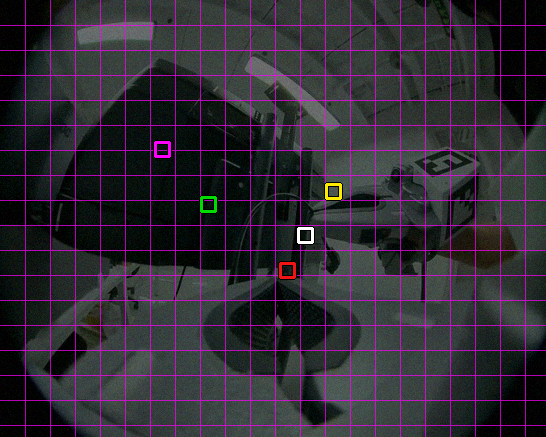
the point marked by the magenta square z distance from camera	25 cm.
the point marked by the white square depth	43 cm.
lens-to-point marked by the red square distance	47 cm.
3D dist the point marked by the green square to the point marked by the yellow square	168 cm.
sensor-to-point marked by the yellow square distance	164 cm.
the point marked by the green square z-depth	32 cm.
